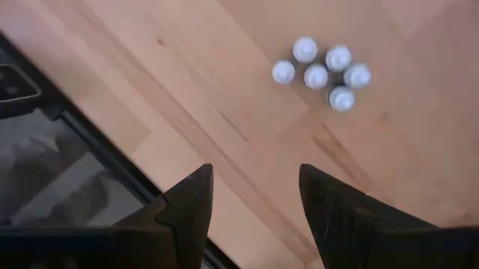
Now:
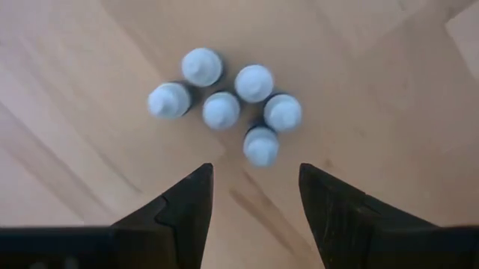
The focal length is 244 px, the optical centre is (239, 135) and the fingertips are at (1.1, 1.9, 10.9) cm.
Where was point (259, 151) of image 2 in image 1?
[341, 100]
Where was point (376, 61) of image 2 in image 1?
[423, 39]
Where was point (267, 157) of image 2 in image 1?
[347, 104]
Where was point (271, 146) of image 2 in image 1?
[349, 97]
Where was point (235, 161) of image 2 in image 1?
[314, 115]
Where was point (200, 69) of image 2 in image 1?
[307, 50]
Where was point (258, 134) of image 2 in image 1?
[339, 91]
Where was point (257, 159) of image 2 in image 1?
[339, 106]
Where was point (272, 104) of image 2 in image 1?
[352, 70]
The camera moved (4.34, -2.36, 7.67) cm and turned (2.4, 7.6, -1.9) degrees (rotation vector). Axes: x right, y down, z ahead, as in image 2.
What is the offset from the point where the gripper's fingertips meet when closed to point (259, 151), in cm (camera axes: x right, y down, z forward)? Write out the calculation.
Same point in image 1: (341, 100)
Lens distortion: small
Without the rotation = (341, 100) rotated by (-2.4, -7.6, 1.9) degrees = (305, 114)
Shift in x = 305 - 259 = 46 px
Pixels from centre = 305 - 239 = 66 px
Depth = (focal length * move right - pixels from centre * move ahead) / shift = (244 * 4.34 - 66 * 7.67) / 46 = (1058.96 - 506.22) / 46 = 552.74 / 46 = 12.0 cm
Right of the camera = (x - centre x) * depth / focal length = (259 - 239) * 12.0 / 244 = 1.0 cm
Down from the camera = (y - centre y) * depth / focal length = (151 - 135) * 12.0 / 244 = 0.8 cm
Offset = (right, down, depth) - fingertips = (1.0, 0.8, 12.0) - (1.1, 1.9, 10.9) = (-0.1, -1.1, 1.1) cm
Between the fingers? maybe
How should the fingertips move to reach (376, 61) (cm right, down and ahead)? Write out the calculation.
Same point in image 1: (423, 39)
Lens distortion: small
Without the rotation = (423, 39) rotated by (-2.4, -7.6, 1.9) degrees = (377, 63)
Shift in y = 63 - 61 = 2 px, too small to triangulate
Estimated depth ≈ 13.8 cm
Right of the camera = (x - centre x) * depth / focal length = (376 - 239) * 13.8 / 244 = 7.7 cm
Down from the camera = (y - centre y) * depth / focal length = (61 - 135) * 13.8 / 244 = -4.2 cm
Offset = (right, down, depth) - fingertips = (7.7, -4.2, 13.8) - (1.1, 1.9, 10.9) = (6.6, -6.1, 2.9) cm
Between the fingers? no
